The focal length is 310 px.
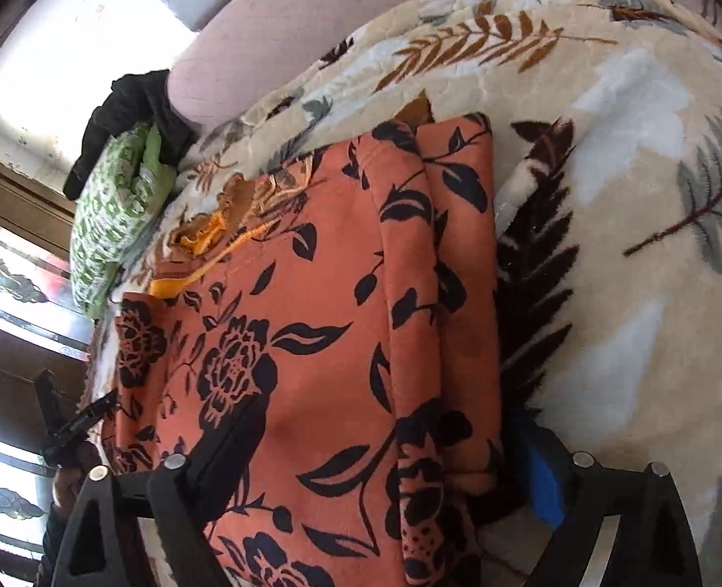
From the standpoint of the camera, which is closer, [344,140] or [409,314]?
[409,314]

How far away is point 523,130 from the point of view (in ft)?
0.42

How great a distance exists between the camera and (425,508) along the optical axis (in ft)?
0.23

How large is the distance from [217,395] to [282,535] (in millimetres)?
89

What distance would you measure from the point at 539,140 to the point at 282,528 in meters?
0.20

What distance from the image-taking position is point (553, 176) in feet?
0.37

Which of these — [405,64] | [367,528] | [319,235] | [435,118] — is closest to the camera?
[367,528]

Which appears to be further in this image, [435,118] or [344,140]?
[344,140]

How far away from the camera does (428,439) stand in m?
0.08

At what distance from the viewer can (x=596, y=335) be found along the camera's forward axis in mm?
86

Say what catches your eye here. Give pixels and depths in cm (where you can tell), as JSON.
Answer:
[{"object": "blanket", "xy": [642, 208]}, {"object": "lighter orange patterned cloth", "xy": [204, 228], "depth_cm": 29.2}]

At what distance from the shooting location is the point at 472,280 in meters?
0.10

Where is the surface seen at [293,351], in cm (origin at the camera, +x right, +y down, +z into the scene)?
(-2.9, 2.5, 12.8)

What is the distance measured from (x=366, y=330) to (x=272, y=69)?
40.3 centimetres

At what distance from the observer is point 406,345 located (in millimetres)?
92

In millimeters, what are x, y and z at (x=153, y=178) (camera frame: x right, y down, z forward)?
(-358, -201, 410)

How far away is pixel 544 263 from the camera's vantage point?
0.11m

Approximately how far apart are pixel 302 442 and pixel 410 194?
4.12 inches
